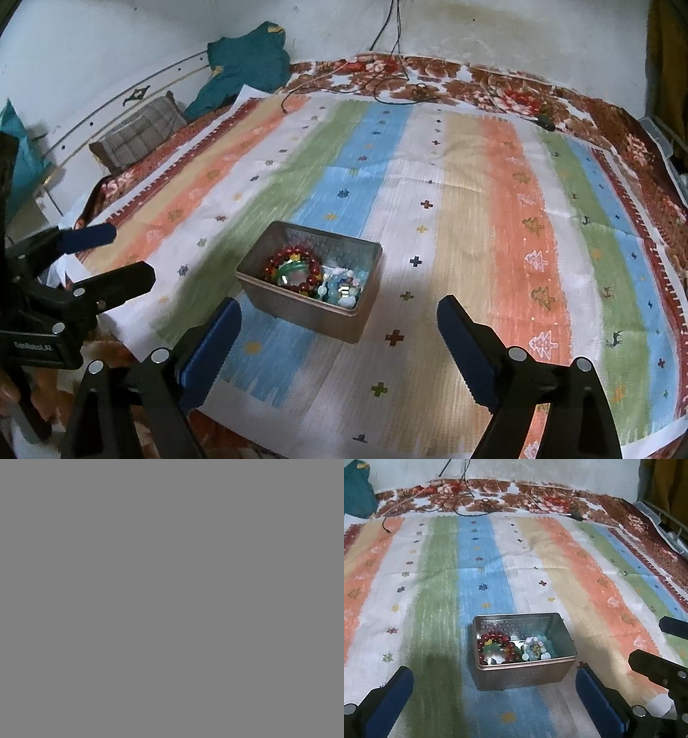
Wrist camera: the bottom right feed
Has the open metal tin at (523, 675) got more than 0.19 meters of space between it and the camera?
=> Yep.
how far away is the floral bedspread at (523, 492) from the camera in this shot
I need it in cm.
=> 97.2 centimeters.
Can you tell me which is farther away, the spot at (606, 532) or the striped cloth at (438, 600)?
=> The spot at (606, 532).
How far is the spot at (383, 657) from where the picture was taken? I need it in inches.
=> 10.8 inches.
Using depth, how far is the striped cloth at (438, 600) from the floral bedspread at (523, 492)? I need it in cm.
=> 83.7 centimeters.
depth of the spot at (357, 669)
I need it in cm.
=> 24.5 centimeters.
